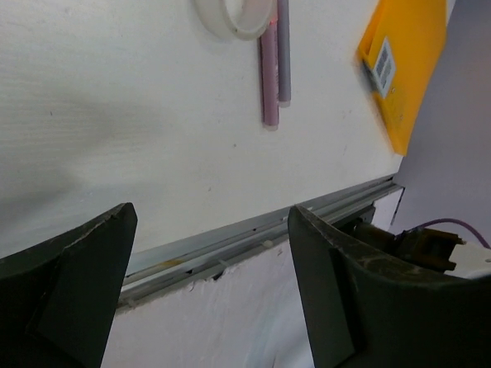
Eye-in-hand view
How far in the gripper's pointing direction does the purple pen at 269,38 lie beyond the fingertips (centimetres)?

The purple pen at 269,38: 13.1 centimetres.

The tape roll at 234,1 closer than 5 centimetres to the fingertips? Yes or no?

no

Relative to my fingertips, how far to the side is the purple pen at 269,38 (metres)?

My estimate is 0.037 metres right.

